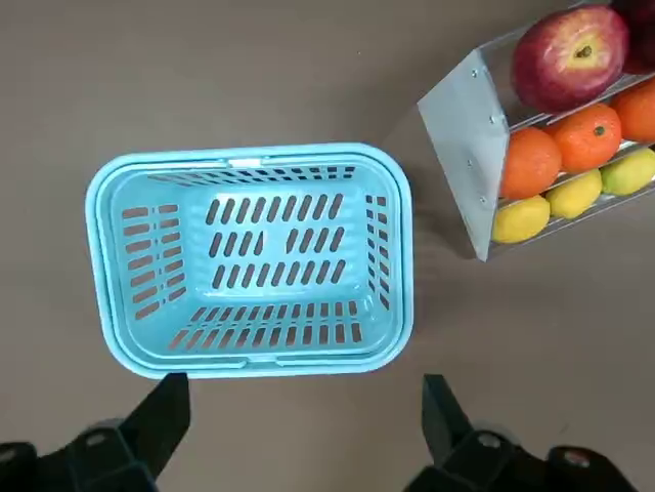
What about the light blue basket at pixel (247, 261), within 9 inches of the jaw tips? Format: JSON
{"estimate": false}

